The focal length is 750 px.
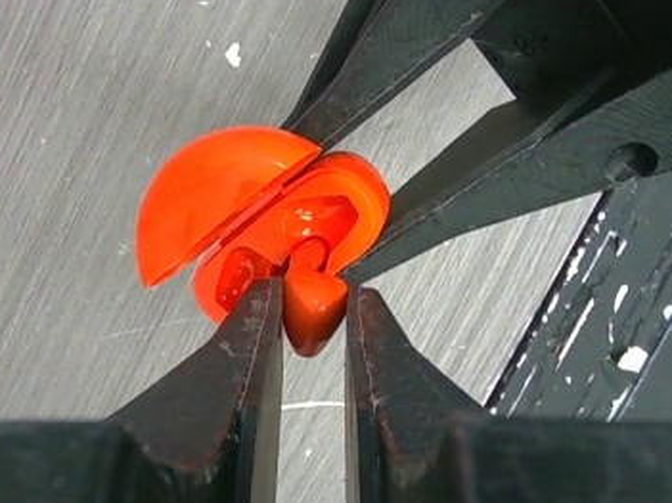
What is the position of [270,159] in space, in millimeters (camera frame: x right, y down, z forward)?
(-12, -18, 143)

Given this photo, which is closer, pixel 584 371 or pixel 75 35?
pixel 75 35

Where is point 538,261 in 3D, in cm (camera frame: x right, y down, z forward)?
(10.1, 0.4, 37.7)

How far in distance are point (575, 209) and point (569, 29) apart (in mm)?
222

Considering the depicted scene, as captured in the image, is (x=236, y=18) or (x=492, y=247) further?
(x=492, y=247)

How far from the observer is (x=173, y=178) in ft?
0.48

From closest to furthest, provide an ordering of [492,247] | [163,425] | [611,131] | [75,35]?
[163,425] → [611,131] → [75,35] → [492,247]

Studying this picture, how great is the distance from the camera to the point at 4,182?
13.58 inches

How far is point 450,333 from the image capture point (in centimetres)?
37.8

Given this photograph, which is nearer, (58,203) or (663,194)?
(58,203)

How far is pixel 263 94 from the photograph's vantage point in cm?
35.0

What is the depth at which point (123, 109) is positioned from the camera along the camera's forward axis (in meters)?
0.34

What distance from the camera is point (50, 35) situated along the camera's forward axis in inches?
13.25

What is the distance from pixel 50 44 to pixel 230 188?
237 millimetres

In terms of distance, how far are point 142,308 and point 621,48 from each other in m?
0.27

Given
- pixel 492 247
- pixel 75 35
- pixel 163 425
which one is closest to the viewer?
pixel 163 425

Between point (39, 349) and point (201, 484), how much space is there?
1.118 ft

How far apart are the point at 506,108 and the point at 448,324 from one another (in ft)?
0.67

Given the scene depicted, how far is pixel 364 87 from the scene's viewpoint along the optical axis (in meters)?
0.15

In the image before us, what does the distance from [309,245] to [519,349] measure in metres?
0.26

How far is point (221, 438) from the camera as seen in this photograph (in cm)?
7.3

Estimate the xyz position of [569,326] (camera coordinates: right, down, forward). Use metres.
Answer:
(0.118, 0.037, 0.383)

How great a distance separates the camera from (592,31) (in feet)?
0.52
